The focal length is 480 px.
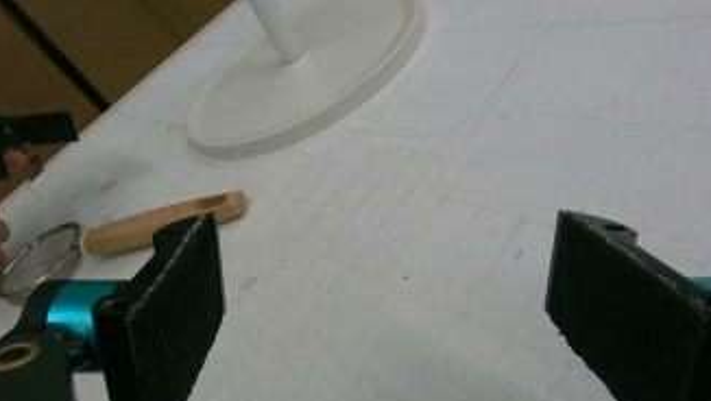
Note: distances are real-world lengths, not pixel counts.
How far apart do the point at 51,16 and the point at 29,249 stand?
158.9 cm

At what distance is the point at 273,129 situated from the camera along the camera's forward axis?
0.312 metres

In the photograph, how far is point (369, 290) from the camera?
0.196 metres

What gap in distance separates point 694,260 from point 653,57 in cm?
11.3

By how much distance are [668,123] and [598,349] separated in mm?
148

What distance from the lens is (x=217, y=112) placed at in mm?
378

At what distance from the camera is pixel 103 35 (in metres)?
1.705

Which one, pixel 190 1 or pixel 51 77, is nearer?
pixel 51 77

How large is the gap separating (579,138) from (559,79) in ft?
0.154

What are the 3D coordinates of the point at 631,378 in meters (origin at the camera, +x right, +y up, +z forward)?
(0.042, -0.027, 0.072)

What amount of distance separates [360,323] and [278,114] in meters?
0.183

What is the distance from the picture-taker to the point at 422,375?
16.0cm

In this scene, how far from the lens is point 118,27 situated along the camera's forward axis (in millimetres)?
1725

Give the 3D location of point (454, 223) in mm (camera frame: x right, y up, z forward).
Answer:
(42, -10, 203)

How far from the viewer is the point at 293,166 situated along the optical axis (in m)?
0.291

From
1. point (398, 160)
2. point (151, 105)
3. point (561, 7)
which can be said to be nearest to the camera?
point (398, 160)

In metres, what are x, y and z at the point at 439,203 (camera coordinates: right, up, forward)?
(0.037, -0.002, 0.215)

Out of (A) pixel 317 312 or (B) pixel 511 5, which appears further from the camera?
(B) pixel 511 5

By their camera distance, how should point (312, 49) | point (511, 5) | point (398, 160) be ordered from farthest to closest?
1. point (312, 49)
2. point (511, 5)
3. point (398, 160)

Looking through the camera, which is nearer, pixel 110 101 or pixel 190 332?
pixel 190 332

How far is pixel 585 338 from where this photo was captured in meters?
0.085

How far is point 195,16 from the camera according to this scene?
1.874 metres

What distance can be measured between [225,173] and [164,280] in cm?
25.7
